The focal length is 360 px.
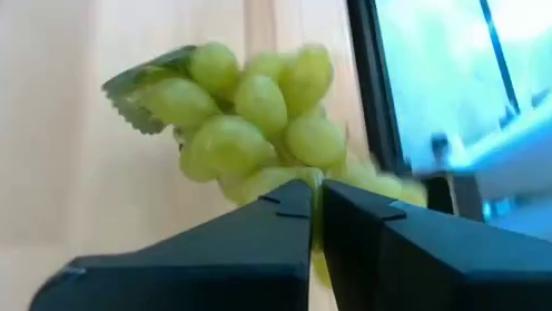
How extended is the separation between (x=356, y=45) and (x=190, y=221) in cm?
19.6

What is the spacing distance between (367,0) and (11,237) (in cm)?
29.6

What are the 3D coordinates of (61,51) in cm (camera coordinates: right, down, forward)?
(-11.0, -5.3, 18.3)

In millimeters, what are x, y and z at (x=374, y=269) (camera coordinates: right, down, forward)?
(19, 21, 68)

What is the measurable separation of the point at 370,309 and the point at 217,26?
0.675 ft

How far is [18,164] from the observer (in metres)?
0.160

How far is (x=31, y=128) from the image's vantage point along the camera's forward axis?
166 mm

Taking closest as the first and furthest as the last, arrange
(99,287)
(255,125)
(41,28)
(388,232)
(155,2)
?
1. (99,287)
2. (388,232)
3. (255,125)
4. (41,28)
5. (155,2)

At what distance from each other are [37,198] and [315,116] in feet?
0.418

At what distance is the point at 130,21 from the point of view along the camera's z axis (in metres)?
0.206

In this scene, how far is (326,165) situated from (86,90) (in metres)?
0.134

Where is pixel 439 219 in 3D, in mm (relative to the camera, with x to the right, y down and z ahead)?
(30, 11, 65)

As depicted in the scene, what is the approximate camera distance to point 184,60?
126 mm

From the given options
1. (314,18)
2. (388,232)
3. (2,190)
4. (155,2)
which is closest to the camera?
(388,232)

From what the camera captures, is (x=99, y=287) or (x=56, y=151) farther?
(x=56, y=151)

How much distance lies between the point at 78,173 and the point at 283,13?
177mm

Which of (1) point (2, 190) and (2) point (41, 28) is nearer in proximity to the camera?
(1) point (2, 190)

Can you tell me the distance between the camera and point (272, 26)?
254 mm

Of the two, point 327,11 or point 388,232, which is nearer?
point 388,232

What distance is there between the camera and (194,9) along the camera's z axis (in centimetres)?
22.9

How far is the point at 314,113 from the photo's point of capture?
0.125 metres

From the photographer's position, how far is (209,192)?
19.5 centimetres

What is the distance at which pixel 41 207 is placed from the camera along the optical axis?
159 millimetres
